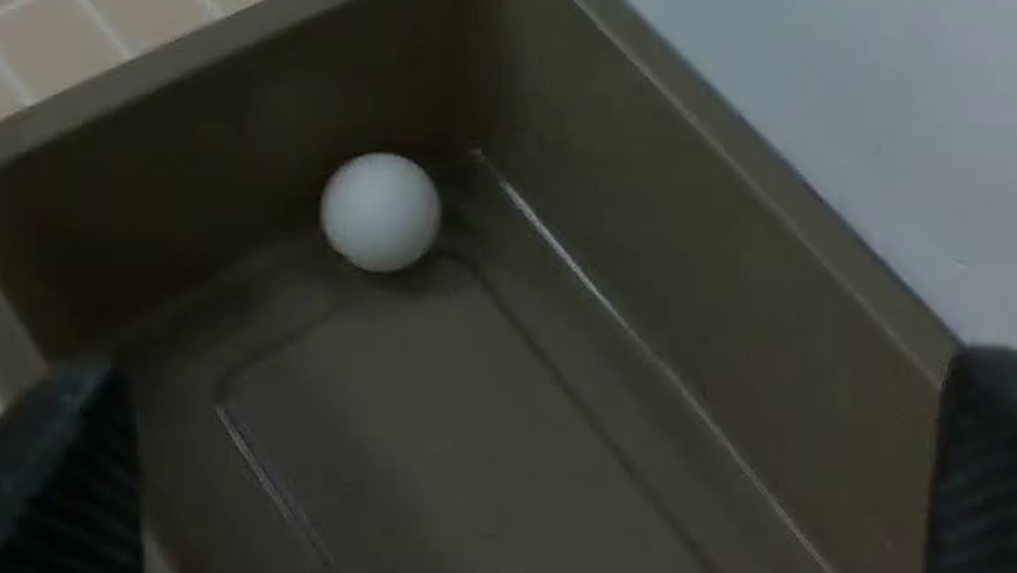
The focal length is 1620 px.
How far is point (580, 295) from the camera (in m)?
0.560
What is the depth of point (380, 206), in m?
0.534
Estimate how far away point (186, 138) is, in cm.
50.6
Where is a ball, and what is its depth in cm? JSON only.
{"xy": [377, 207], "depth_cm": 53.3}
